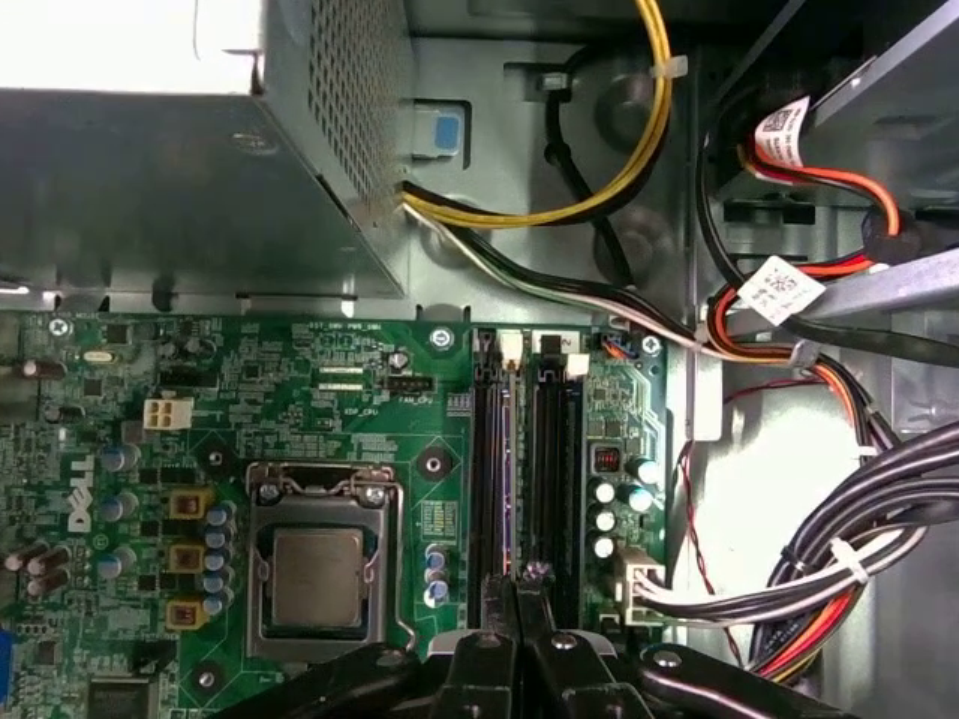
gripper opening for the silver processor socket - 3 cm.
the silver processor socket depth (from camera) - 20 cm.
